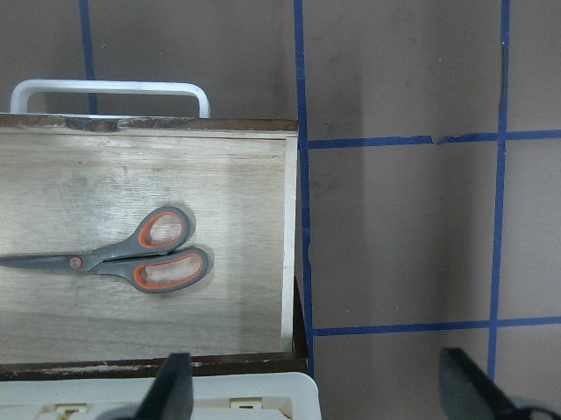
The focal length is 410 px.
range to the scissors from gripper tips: 0.250 metres
